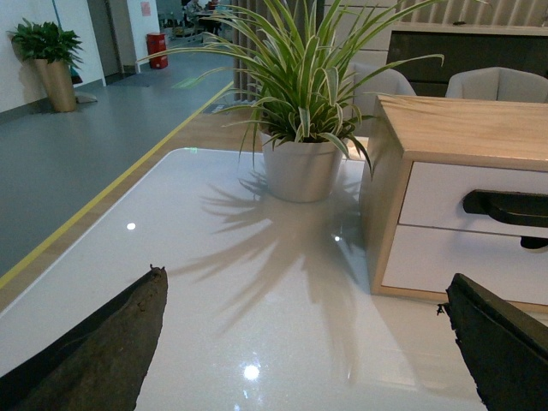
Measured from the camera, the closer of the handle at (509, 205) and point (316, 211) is the handle at (509, 205).
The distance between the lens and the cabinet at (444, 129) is 419 millimetres.
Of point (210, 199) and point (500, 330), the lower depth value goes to point (500, 330).
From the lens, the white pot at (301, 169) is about 626 millimetres away.
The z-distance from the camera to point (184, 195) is 693 millimetres.
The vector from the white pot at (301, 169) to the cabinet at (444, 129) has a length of 262 millimetres.
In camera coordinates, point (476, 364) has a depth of 87 millimetres.
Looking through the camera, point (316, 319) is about 433 millimetres away.
